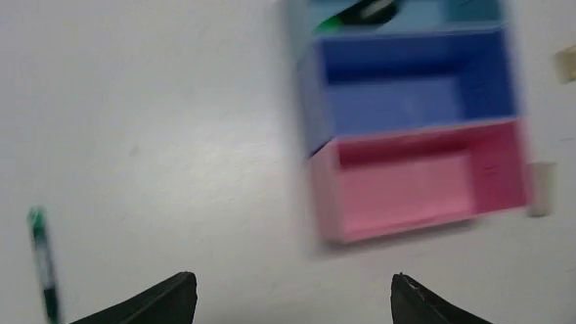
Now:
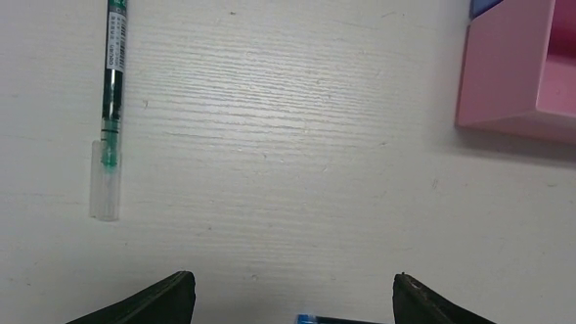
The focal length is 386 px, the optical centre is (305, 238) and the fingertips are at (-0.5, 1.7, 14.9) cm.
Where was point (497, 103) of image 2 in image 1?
[332, 225]
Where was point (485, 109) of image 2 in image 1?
[329, 228]
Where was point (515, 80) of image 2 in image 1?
[334, 210]
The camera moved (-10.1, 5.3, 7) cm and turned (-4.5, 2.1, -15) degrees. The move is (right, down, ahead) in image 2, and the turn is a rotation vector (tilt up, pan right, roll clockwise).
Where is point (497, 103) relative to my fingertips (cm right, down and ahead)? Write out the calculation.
Same point in image 1: (332, 225)
Lens distortion: small
Without the rotation = (332, 225) rotated by (4.5, -2.1, 15) degrees = (324, 201)
Shift in x = 324 - 497 = -173 px
Pixels from centre = 324 - 305 = 19 px
Depth = (focal length · move right - pixels from centre · move ahead) / shift = (386 · (-10.1) - 19 · 7) / (-173) = (-3898.6 - 133) / (-173) = -4031.6 / (-173) = 23.3 cm
Right of the camera ≈ 11.7 cm
Down from the camera ≈ -8.3 cm
Offset = (right, down, depth) - fingertips = (11.7, -8.3, 23.3) - (-0.5, 1.7, 14.9) = (12.2, -10.0, 8.4) cm
Is that point where the fingertips would close? no
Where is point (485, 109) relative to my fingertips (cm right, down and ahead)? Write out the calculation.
Same point in image 1: (329, 228)
Lens distortion: small
Without the rotation = (329, 228) rotated by (4.5, -2.1, 15) degrees = (321, 203)
Shift in x = 321 - 485 = -164 px
Pixels from centre = 321 - 305 = 16 px
Depth = (focal length · move right - pixels from centre · move ahead) / shift = (386 · (-10.1) - 16 · 7) / (-164) = (-3898.6 - 112) / (-164) = -4010.6 / (-164) = 24.5 cm
Right of the camera ≈ 11.6 cm
Down from the camera ≈ -8.3 cm
Offset = (right, down, depth) - fingertips = (11.6, -8.3, 24.5) - (-0.5, 1.7, 14.9) = (12.1, -10.0, 9.6) cm
Is that point where the fingertips would close? no
